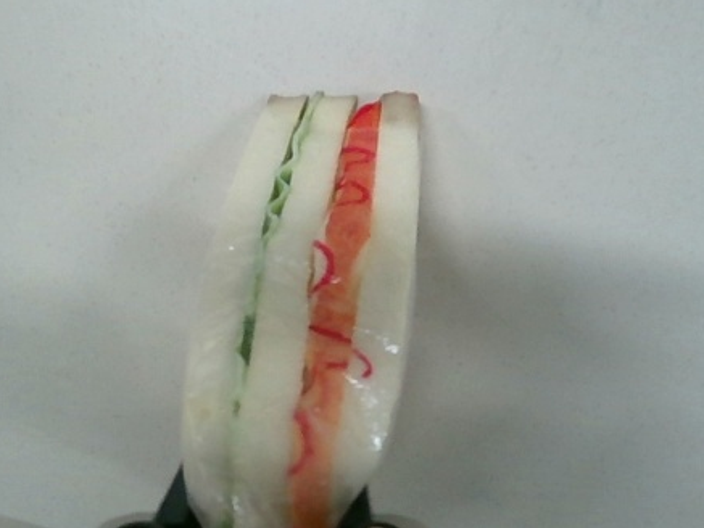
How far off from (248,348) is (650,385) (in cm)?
14.7

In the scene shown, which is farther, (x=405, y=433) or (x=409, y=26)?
(x=405, y=433)

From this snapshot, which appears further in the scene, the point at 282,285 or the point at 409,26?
the point at 409,26

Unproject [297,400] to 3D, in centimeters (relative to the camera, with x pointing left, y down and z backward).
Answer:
(1.1, 2.7, -12.1)

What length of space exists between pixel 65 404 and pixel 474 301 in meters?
0.15

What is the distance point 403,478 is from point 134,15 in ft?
0.58

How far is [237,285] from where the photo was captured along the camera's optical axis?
0.13 meters

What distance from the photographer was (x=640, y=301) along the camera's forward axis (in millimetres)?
203

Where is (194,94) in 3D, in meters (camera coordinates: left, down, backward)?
(0.049, -0.053, -0.194)

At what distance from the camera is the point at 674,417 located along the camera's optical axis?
0.21 metres

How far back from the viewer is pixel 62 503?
0.23m

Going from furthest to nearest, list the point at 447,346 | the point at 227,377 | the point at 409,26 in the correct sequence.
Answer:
the point at 447,346 → the point at 409,26 → the point at 227,377

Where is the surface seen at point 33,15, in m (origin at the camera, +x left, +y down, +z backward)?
(0.099, -0.077, -0.191)

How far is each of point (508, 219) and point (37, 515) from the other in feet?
0.68

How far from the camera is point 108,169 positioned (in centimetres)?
20.1

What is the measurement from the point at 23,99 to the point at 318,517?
0.16m

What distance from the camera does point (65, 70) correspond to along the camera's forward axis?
7.65 inches

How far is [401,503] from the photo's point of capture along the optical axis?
0.735 ft

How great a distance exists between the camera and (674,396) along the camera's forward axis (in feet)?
0.69

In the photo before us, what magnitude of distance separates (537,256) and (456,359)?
1.68 inches

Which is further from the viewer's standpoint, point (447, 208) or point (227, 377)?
point (447, 208)

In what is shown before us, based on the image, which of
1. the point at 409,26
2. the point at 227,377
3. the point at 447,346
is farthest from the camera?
the point at 447,346

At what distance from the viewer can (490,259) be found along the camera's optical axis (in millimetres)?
202
